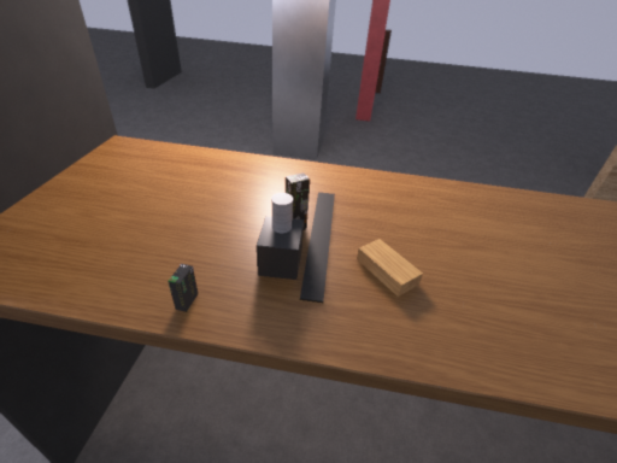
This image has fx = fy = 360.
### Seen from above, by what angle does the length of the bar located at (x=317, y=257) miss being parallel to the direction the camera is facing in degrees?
4

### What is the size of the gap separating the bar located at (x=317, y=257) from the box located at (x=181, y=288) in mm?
142

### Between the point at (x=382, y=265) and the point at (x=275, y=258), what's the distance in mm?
159

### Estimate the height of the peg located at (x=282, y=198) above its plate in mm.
50

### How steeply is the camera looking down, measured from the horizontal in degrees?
39

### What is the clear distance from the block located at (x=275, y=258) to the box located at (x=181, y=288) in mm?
88

